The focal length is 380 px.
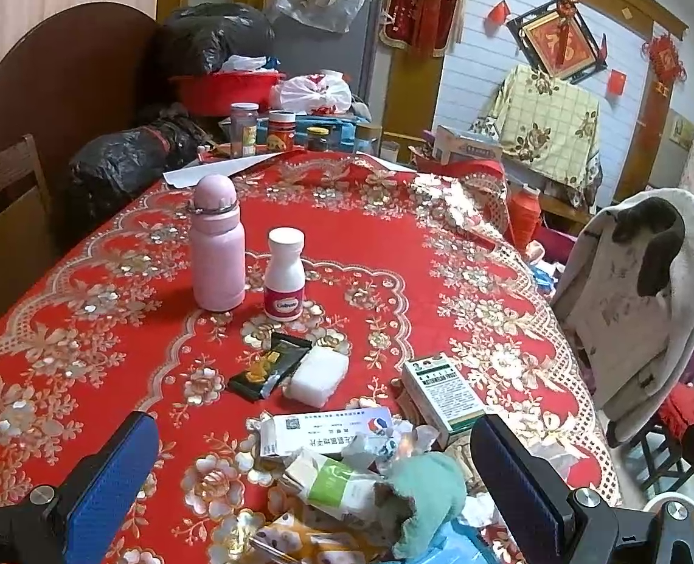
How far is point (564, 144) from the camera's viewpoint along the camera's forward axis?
95.21 inches

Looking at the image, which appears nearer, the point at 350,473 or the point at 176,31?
the point at 350,473

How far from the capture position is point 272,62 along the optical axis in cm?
129.8

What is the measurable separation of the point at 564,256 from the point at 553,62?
1796 millimetres

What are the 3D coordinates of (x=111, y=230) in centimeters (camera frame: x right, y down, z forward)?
(-43.6, -10.6, 59.7)

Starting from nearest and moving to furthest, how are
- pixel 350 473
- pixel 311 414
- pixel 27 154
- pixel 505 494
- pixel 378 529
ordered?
pixel 505 494, pixel 378 529, pixel 350 473, pixel 311 414, pixel 27 154

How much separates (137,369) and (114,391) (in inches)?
1.52

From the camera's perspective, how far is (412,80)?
95.18 inches

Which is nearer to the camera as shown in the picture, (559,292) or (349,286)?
(349,286)

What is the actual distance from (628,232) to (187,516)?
110.6 centimetres

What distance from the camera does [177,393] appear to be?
0.338 meters

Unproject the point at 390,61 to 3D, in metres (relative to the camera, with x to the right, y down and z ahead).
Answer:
(0.338, -1.589, 2.360)

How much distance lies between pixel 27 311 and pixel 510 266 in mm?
828

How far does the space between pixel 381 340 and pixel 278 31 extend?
6.151 feet

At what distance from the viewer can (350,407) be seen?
1.185 feet

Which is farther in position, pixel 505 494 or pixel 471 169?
pixel 471 169

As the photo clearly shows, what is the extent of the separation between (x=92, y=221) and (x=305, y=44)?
1476mm

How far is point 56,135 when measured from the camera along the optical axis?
2.573 ft

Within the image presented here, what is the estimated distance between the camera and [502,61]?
2264 mm

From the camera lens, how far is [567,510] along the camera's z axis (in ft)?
0.202

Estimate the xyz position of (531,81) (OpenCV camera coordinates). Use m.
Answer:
(1.367, -1.478, 2.218)

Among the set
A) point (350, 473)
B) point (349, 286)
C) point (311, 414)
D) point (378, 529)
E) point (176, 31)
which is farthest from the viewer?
point (176, 31)

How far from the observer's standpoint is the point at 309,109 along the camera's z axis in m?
1.232
